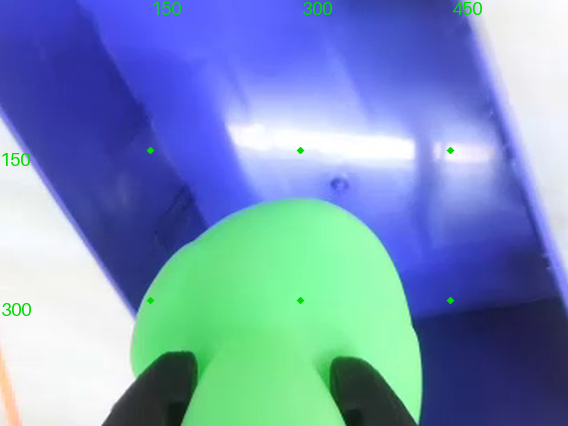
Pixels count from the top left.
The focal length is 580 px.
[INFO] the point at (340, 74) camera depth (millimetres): 216
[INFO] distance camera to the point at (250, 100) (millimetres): 225
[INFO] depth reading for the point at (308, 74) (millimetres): 217
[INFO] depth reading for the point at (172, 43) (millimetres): 219
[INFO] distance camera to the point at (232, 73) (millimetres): 221
